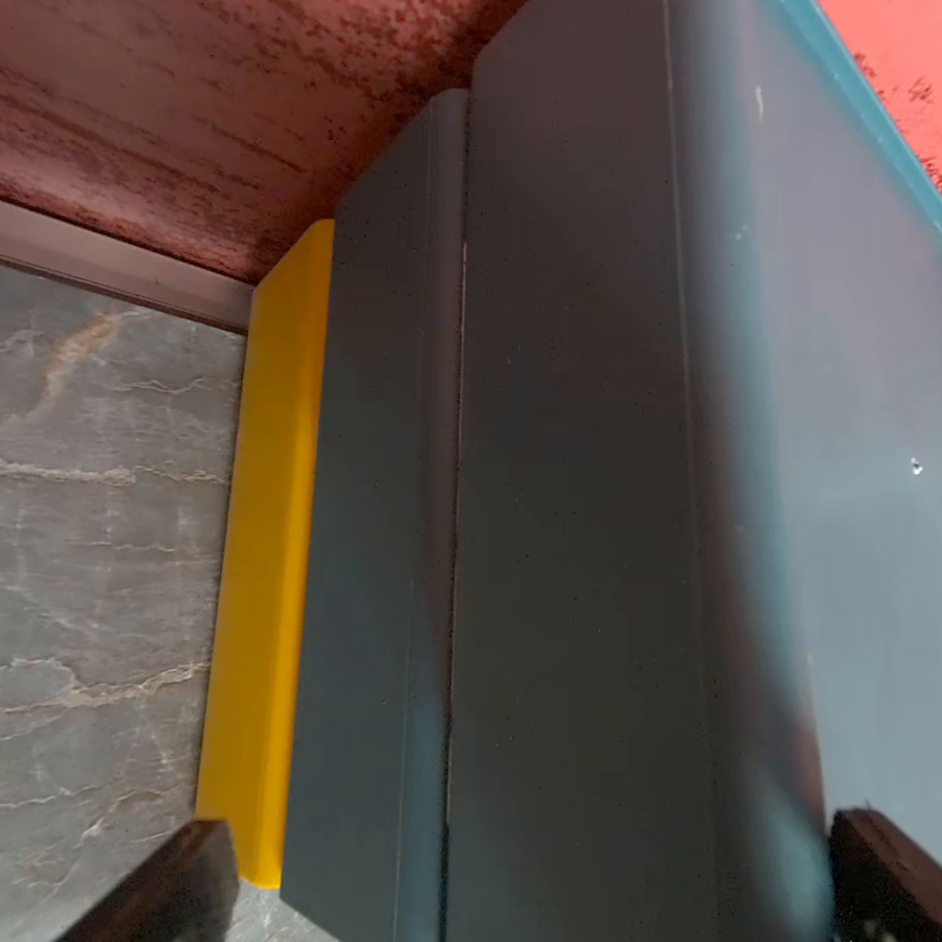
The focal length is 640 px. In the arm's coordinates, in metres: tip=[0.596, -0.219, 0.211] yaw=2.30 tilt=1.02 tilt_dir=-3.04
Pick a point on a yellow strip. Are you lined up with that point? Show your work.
Yellow strip: pixel (248, 731)
Where the gripper would land, going straight down: (153, 754)
Error right in the picture ≈ 0.009 m
Error up in the picture ≈ 0.009 m
Picture right, in the arm's axes = (cos(yaw), sin(yaw)) = (cos(2.30), sin(2.30)) = (-0.666, 0.746)
Picture up, in the arm's axes = (-sin(yaw), cos(yaw)) = (-0.746, -0.666)
Move = error right × picture right + error up × picture up = 0.009 × (-0.666, 0.746) + 0.009 × (-0.746, -0.666) = (-0.013, 0.001) m
Target = tip + move = (0.596, -0.219) + (-0.013, 0.001) = (0.583, -0.218) m
Length of the move = √((-0.013)² + 0.001²) = 0.013 m
Lined up (within 0.02 m)? 0.013 < 0.02, so yes
